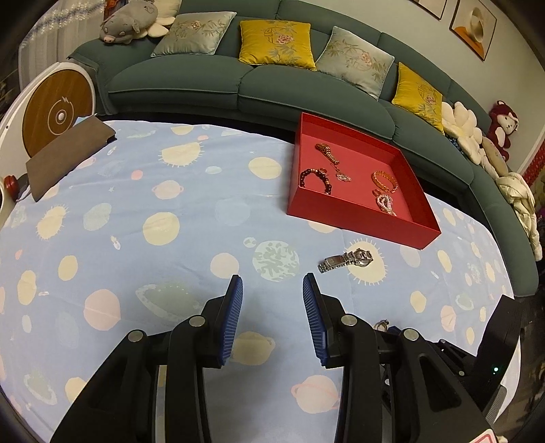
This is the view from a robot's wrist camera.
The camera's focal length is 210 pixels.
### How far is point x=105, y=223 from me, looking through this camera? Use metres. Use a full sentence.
Seen from the camera, point x=105, y=223 lies at a depth of 0.198 m.

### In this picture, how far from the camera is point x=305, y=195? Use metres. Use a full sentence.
In camera coordinates, point x=305, y=195 has a depth of 0.233 m.

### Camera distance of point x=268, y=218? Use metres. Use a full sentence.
Looking through the camera, point x=268, y=218 is about 0.256 m away.

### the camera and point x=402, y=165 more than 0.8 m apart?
no

